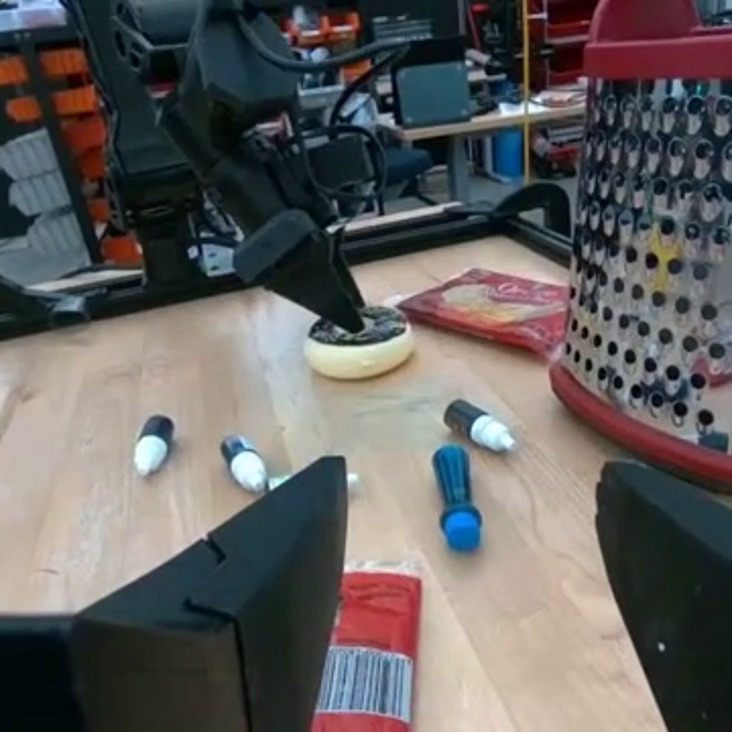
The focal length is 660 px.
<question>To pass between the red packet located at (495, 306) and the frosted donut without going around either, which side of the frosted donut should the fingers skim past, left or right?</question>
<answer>right</answer>
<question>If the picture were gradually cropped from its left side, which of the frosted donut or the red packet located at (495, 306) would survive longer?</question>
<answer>the red packet</answer>
